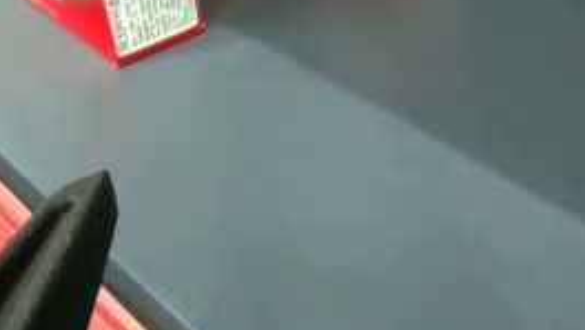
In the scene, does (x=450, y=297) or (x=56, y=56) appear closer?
(x=450, y=297)

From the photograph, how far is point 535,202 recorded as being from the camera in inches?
9.74

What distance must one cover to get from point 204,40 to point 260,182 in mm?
99

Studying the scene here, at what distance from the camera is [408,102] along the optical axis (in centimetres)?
29.4

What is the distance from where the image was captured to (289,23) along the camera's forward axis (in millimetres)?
344

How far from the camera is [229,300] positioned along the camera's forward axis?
8.94 inches

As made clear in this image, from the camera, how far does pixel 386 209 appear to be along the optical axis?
250 millimetres

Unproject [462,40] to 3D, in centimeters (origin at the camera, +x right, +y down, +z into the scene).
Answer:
(7.6, -5.5, 32.4)

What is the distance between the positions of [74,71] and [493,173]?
18.7 centimetres

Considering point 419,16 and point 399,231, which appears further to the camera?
point 419,16

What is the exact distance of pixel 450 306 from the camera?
21.8 cm

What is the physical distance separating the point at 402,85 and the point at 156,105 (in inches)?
4.01

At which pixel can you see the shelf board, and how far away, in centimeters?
[373,156], 27.2 centimeters

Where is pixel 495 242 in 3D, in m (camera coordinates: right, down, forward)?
(0.068, 0.026, 0.235)

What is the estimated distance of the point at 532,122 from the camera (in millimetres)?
279

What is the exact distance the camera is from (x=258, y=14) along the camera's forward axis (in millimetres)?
353

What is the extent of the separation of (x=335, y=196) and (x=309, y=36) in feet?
0.341
